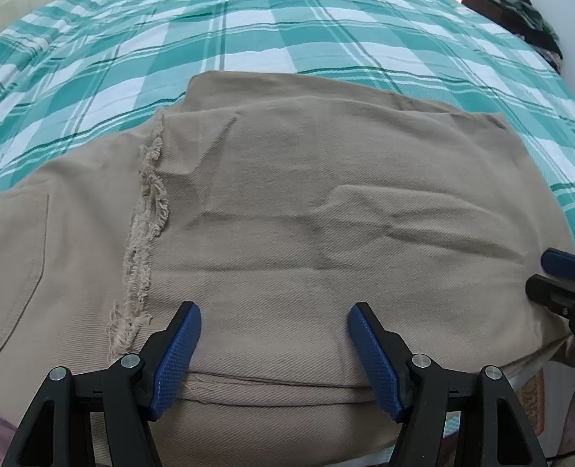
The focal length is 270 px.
<question>For this image, is the spot at (432, 230) less than 5cm away from the camera? Return a boolean.</question>
<answer>False</answer>
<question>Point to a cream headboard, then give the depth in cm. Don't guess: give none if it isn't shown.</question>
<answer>none</answer>
<question>What depth does the camera see the tan pants located at (319, 221) at? Use a full sentence. Don't guess: give none if it isn't shown.</question>
<answer>Looking through the camera, the tan pants located at (319, 221) are about 12.8cm away.</answer>
